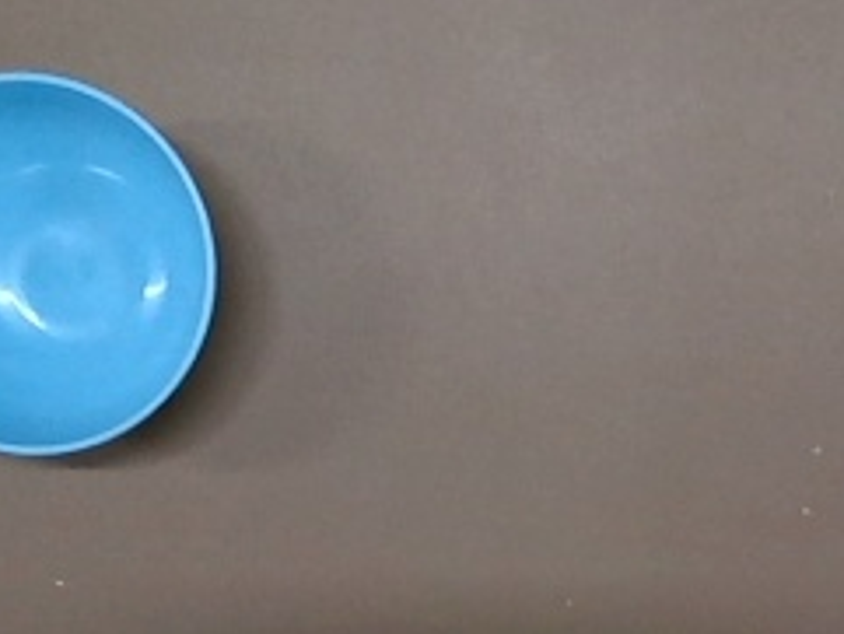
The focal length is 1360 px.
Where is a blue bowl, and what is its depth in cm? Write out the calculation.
Pixel: (22, 229)
Edges: (28, 75), (28, 453)
Apparent size = 453 − 75 = 378 px
True size ≈ 13.7 cm
Distance from the camera = focal length × true size / apparent size = 1360 × 13.7 / 378 = 49.3 cm
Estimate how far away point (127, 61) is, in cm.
52.7
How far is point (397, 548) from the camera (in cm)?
54.9
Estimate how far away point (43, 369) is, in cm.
53.0
